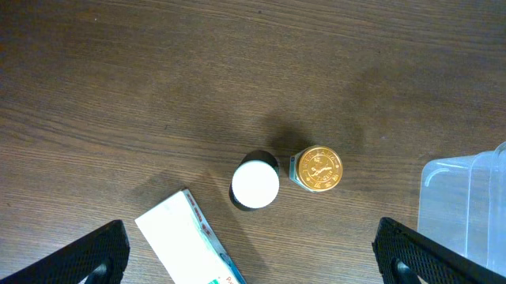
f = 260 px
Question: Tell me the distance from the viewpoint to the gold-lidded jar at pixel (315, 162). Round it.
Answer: Approximately 0.22 m.

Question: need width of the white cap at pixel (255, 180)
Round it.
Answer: Approximately 0.03 m.

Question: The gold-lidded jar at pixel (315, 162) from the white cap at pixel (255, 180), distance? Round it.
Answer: Approximately 0.08 m.

